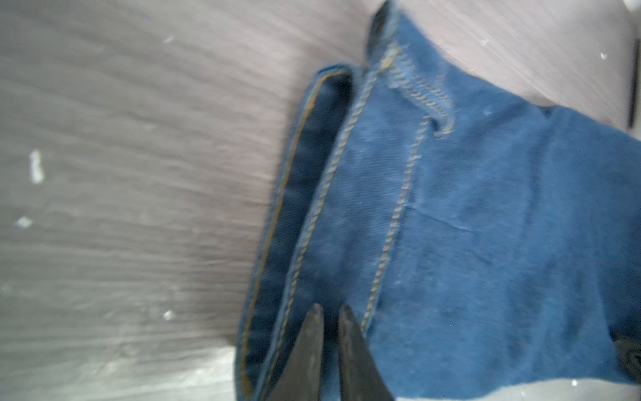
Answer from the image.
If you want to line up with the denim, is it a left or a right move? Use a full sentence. To grasp the denim, the jaws have to slide right.
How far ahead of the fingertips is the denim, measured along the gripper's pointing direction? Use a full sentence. Measured along the approach axis, the fingertips are short of the denim by 5.1 cm.
